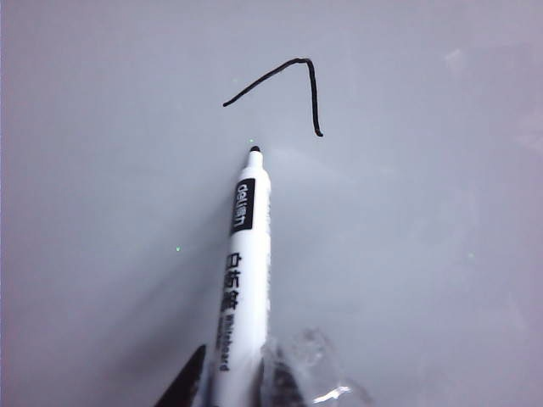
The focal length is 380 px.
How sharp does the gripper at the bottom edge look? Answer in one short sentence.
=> The gripper at the bottom edge looks blurry and out of focus.
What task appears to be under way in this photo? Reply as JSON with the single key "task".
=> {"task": "drawing black lines on a pale surface with a marker"}
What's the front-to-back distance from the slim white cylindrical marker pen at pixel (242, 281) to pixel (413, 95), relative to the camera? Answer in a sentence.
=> Relative to the slim white cylindrical marker pen at pixel (242, 281), pixel (413, 95) is further back by 3.9 cm.
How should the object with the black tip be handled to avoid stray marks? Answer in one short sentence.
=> Hold it firmly by its barrel and keep the tip off the surface until a mark is wanted.
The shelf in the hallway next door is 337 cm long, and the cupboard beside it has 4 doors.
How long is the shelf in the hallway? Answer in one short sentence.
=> The hallway shelf is 337 cm long.
